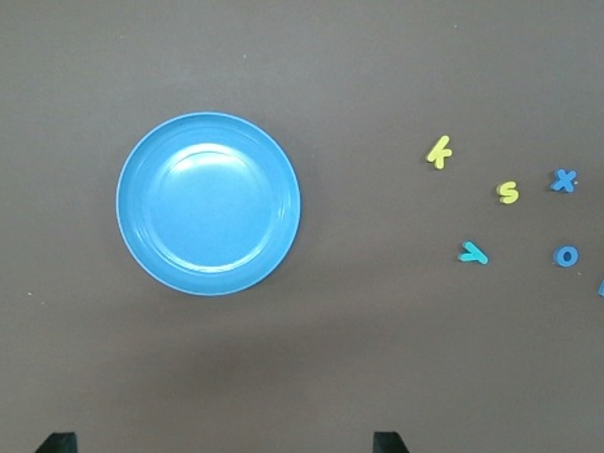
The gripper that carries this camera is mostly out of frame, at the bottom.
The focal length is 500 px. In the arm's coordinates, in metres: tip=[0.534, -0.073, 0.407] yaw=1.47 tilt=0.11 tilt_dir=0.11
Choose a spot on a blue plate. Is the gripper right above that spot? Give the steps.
Blue plate: pixel (207, 189)
Going straight down, the gripper lands at: (241, 240)
Error right in the image ~ -0.036 m
Error up in the image ~ 0.058 m
Image right, in the arm's axes = (cos(yaw), sin(yaw)) = (cos(1.47), sin(1.47)) = (0.101, 0.995)
Image up, in the arm's axes = (-sin(yaw), cos(yaw)) = (-0.995, 0.101)
Move = error right * image right + error up * image up = -0.036 * (0.101, 0.995) + 0.058 * (-0.995, 0.101) = (-0.061, -0.030) m
Target = tip + move = (0.534, -0.073) + (-0.061, -0.030) = (0.473, -0.103) m
Distance to move = sqrt((-0.061)**2 + (-0.030)**2) = 0.068 m
Lined up (within 0.02 m)? 0.068 >= 0.02, so no
